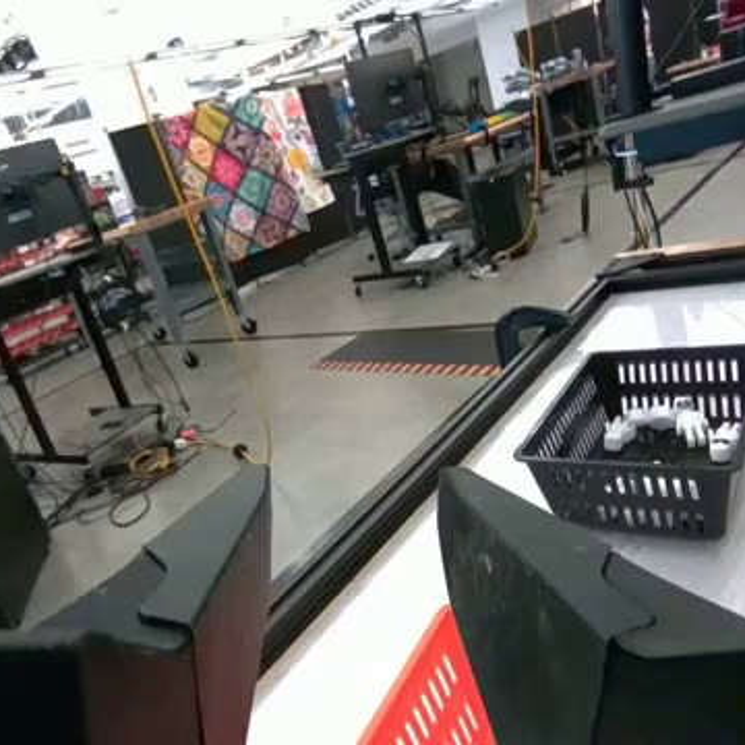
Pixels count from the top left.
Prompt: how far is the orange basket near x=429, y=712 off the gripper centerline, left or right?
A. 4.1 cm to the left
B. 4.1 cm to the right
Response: B

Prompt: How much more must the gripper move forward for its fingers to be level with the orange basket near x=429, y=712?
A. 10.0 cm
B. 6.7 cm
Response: A

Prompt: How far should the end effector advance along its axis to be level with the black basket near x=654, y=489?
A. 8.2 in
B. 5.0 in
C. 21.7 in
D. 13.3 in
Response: A

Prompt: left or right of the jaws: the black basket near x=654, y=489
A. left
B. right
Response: B

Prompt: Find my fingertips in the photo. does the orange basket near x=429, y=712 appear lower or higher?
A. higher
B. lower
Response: B

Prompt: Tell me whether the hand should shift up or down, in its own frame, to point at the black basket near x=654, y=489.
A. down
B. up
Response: A

